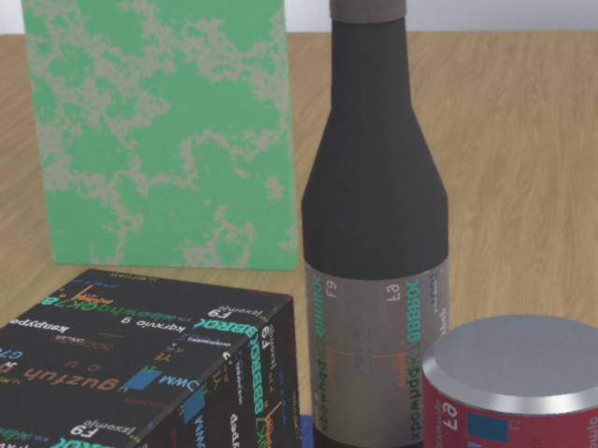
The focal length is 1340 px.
| closer one (the spot at pixel (392, 215), the spot at pixel (64, 134)) | the spot at pixel (392, 215) |
| closer one (the spot at pixel (591, 316), the spot at pixel (33, 149)) | the spot at pixel (591, 316) |
| the spot at pixel (591, 316) distance from the spot at pixel (269, 111) | 0.75 meters |
| the spot at pixel (269, 111) camera depth | 2.71 meters |
| the spot at pixel (289, 213) observed depth | 2.78 meters |
| Distance (the spot at pixel (117, 24), the spot at pixel (289, 213)) | 0.52 meters |
